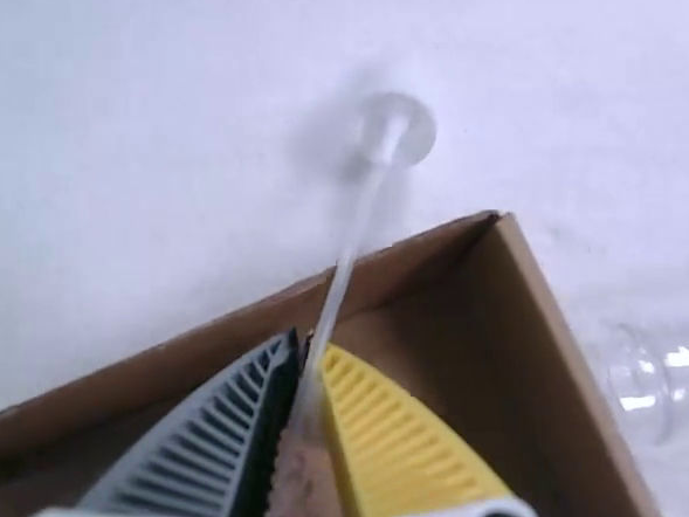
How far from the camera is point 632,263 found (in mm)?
174

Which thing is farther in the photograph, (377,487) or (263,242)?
(263,242)

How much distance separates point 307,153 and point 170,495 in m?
0.136

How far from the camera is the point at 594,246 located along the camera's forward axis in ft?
0.585

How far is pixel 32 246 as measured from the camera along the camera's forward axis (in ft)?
0.634

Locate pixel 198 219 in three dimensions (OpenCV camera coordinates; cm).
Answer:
(-5.3, -1.4, 19.2)

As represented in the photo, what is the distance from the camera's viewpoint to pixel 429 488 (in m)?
0.086

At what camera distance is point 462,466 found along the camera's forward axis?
9.2cm

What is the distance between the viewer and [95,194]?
19.5cm

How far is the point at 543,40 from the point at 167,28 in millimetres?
142

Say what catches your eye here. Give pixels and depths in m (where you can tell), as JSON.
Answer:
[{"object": "white worktop", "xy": [138, 125], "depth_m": 0.200}, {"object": "cardboard box", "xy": [546, 337]}]

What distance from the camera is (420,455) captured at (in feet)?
0.310

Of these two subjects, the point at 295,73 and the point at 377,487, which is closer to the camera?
the point at 377,487

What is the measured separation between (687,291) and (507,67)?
95 mm

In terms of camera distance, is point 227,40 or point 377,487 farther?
point 227,40

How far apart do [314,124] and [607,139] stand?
4.02 inches

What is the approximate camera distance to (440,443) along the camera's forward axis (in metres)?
0.098

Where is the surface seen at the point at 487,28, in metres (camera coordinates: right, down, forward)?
(0.052, -0.084, 0.197)
